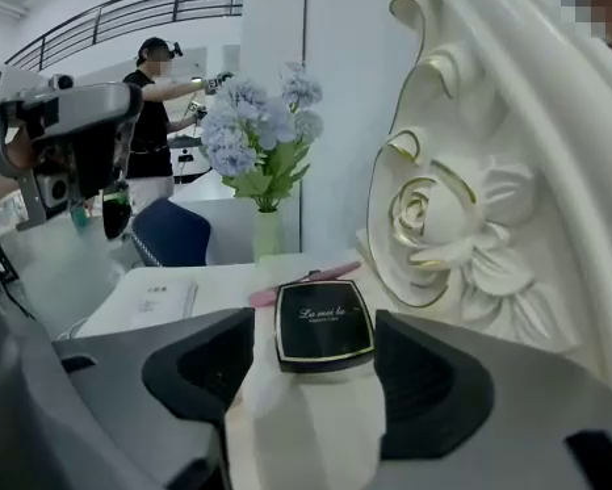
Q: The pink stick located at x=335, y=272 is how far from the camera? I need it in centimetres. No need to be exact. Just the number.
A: 20
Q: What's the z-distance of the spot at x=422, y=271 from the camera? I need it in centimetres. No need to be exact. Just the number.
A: 13
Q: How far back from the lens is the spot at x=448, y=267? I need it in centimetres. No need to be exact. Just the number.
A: 11
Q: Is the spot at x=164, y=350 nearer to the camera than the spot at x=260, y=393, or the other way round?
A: spot at x=164, y=350
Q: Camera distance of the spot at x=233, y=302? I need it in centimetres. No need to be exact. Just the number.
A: 29
